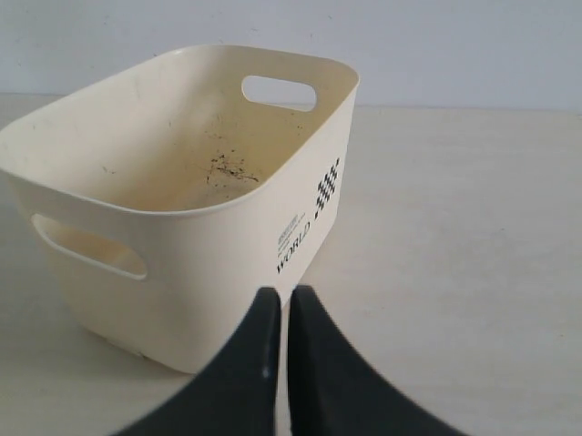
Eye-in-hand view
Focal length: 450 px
The depth of the surface at column 211, row 90 minus the depth of the surface at column 182, row 341 comes out to 17 cm.
The depth of the surface at column 501, row 61 minus the depth of the surface at column 432, row 238 comes out to 18 cm.
The depth of the surface at column 462, row 291 minus the depth of the surface at column 288, row 179 comes out to 11 cm.
The surface at column 20, row 190 and the surface at column 432, row 238 sit about 32 cm from each other.
By my estimate, the surface at column 20, row 190 is 24 cm from the camera.
The actual distance between the surface at column 288, row 179 and the surface at column 501, row 61 is close to 48 cm.
The actual distance between the surface at column 211, row 90 and the surface at column 462, row 291 is close to 30 cm.
